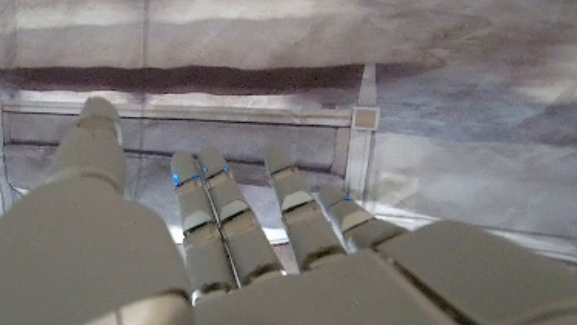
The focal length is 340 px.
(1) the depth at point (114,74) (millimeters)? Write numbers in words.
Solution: four hundred ninety-three millimetres
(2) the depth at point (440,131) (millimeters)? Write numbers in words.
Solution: four hundred forty millimetres
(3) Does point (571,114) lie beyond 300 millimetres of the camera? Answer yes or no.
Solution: yes
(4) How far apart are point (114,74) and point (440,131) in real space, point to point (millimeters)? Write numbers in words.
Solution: four hundred forty-four millimetres
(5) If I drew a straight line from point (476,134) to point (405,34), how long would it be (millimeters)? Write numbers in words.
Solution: one hundred thirty millimetres
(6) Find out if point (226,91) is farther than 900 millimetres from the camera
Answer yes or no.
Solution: no
